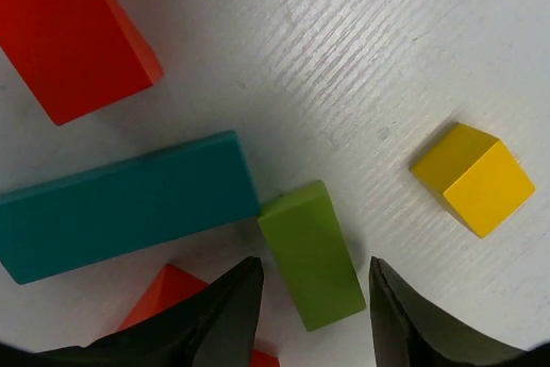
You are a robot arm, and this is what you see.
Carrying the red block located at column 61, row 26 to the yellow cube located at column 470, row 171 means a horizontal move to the right in the frame.
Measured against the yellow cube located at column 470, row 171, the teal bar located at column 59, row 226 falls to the left in the image.
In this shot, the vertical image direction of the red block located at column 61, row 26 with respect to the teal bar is up.
